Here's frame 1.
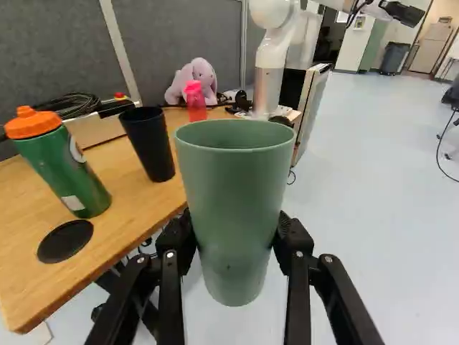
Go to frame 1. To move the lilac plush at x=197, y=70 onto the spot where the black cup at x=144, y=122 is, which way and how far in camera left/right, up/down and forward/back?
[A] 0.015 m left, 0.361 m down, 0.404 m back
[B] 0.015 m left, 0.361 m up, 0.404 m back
A
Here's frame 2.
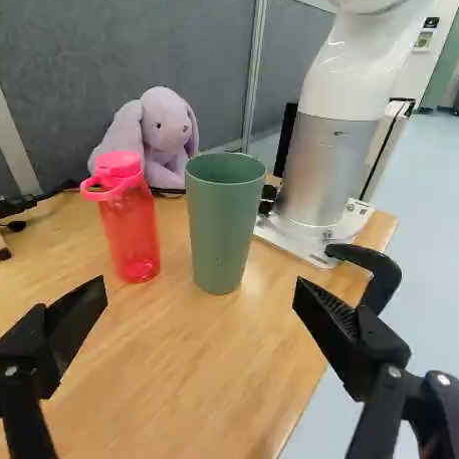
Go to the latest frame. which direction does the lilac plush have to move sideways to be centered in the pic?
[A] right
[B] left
A
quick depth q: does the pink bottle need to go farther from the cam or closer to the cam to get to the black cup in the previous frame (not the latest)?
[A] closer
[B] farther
A
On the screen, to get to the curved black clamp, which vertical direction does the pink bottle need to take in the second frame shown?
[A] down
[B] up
A
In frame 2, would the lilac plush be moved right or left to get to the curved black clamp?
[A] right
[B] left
A
